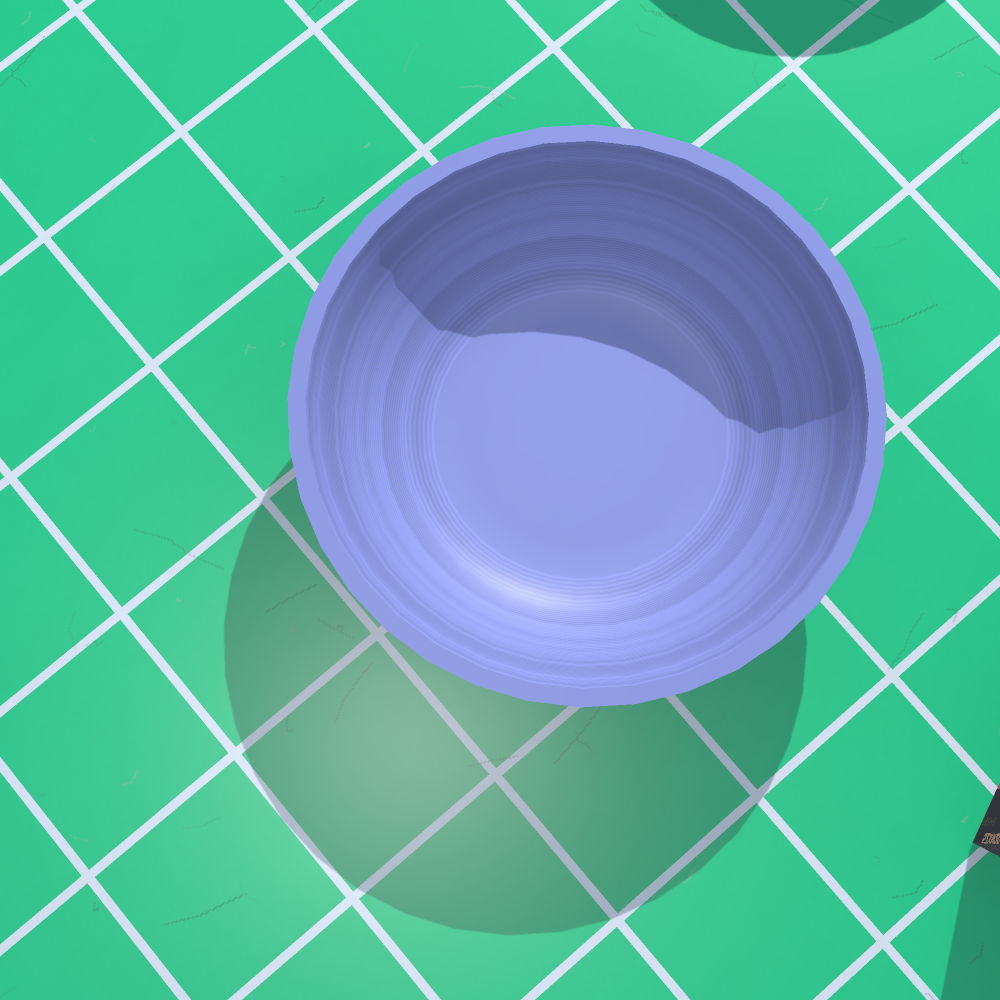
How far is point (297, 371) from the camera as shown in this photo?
0.894 feet

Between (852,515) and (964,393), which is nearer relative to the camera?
(852,515)

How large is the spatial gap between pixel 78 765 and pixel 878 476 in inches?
5.74

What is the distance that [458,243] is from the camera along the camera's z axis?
0.289 metres

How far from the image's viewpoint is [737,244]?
28.6cm

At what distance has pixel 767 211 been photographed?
279 mm

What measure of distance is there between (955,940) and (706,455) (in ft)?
0.308

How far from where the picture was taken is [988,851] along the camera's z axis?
0.282 metres

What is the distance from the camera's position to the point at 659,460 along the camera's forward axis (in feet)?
0.952

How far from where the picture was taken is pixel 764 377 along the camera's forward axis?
0.289m

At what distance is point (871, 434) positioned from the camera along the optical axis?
27.1 centimetres

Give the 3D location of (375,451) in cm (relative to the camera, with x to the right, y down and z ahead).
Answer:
(-2.2, -0.8, 28.4)

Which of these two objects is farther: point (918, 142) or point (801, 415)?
point (918, 142)

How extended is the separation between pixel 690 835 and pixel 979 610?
0.065 meters

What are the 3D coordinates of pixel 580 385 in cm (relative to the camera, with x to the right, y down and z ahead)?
(1.4, -2.1, 29.3)

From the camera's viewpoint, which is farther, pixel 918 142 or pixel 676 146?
pixel 918 142

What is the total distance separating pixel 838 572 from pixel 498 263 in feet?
0.270

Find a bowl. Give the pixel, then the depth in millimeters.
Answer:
(587, 415), 292 millimeters
